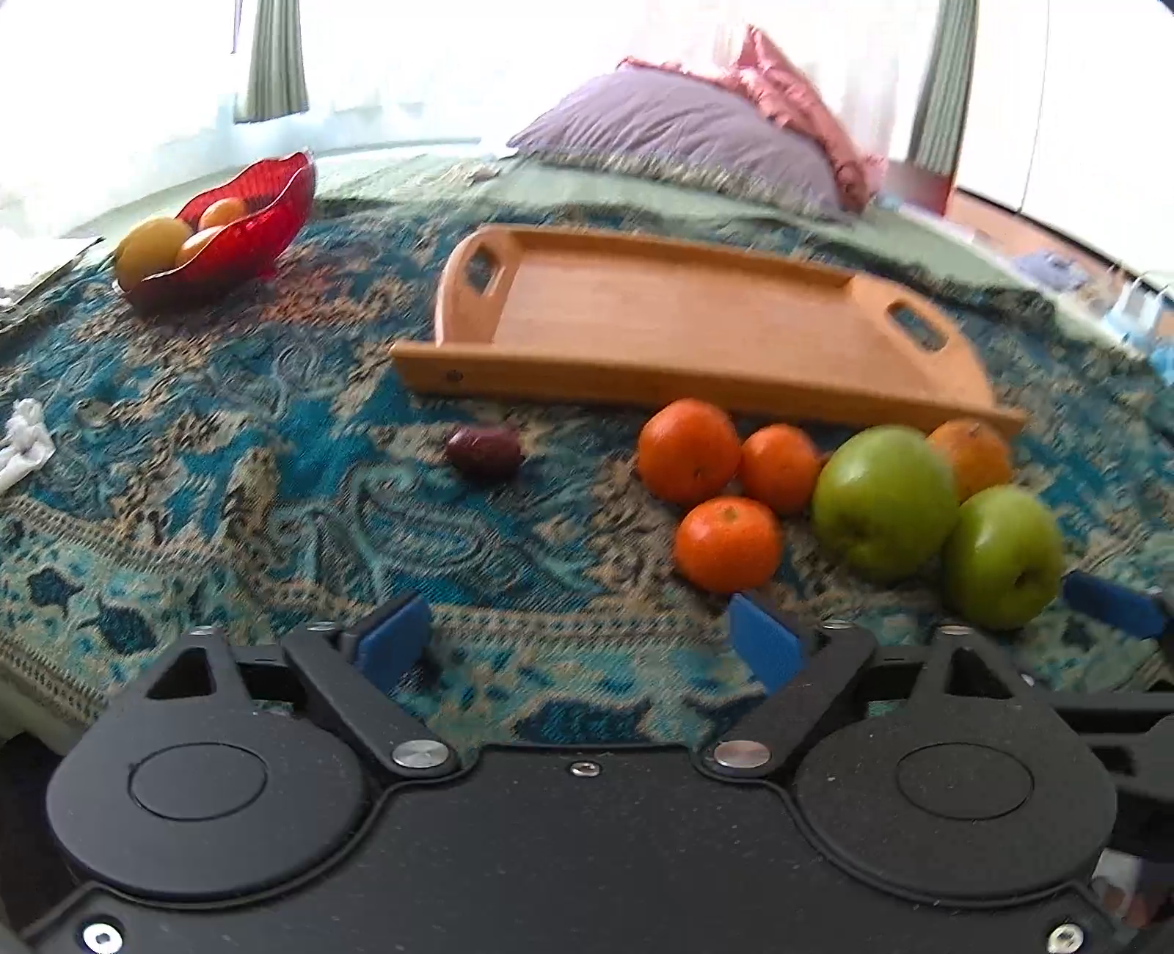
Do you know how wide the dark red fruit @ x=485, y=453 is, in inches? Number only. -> 1.2
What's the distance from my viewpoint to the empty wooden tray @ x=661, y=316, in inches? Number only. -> 13.7
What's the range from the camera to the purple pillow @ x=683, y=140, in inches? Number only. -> 34.9
